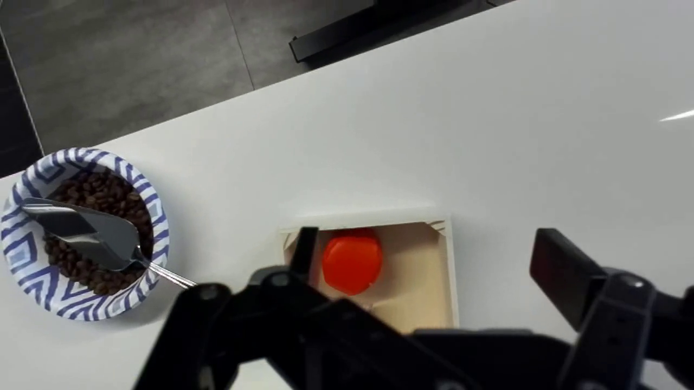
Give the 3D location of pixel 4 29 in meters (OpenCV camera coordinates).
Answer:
(-1.135, -0.551, 1.311)

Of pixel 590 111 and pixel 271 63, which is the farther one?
pixel 271 63

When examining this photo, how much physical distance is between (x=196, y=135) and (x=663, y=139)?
0.406 meters

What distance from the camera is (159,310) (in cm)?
38.3

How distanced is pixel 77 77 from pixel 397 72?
136.1 centimetres

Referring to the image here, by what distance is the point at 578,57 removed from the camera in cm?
33.4

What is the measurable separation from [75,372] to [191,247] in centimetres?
17.8

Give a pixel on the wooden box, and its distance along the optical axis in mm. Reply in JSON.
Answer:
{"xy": [449, 281], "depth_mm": 297}

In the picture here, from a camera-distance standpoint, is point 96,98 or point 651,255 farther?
point 96,98

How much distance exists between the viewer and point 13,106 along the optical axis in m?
1.300

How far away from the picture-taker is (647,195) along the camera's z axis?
336 millimetres

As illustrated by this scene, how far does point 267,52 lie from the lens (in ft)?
4.047

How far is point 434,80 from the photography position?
1.134 ft

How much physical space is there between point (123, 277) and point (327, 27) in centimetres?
97.7

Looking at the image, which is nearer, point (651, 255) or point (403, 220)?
point (403, 220)

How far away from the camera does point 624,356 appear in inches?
3.10

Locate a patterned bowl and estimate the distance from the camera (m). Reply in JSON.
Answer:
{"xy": [160, 227], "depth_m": 0.338}

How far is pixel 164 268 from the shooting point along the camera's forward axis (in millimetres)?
341

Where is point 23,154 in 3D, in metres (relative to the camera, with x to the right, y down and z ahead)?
(-1.054, -0.137, 1.290)

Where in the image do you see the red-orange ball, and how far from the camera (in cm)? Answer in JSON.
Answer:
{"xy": [352, 264], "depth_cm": 31.6}
